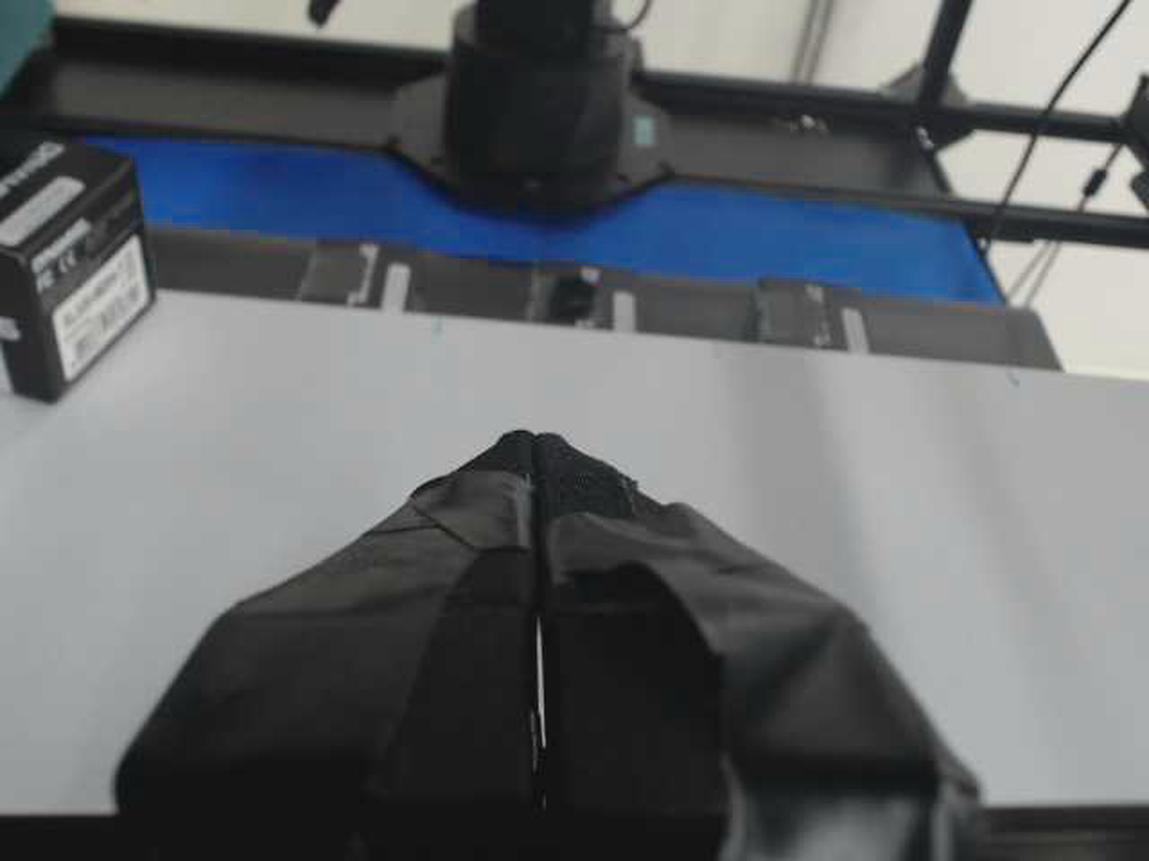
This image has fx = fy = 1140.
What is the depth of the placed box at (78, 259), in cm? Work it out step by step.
Real size ≈ 7.3 cm
Edge pixels: (78, 142), (78, 379)
Apparent size = 379 - 142 = 237 px
Depth = focal length · real size / apparent size = 1140 · 7.3 / 237 = 35.1 cm
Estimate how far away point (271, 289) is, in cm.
56.3
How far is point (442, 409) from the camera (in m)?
0.360
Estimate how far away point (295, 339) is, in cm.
37.9
